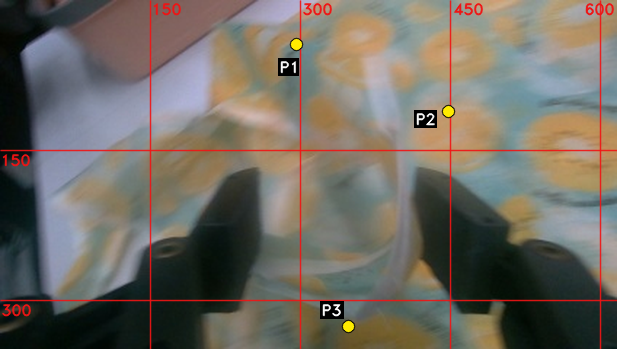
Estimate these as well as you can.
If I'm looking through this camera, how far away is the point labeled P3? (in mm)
164mm

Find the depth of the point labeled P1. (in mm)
242mm

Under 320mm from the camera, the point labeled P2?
Yes

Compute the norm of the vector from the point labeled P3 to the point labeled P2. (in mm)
141mm

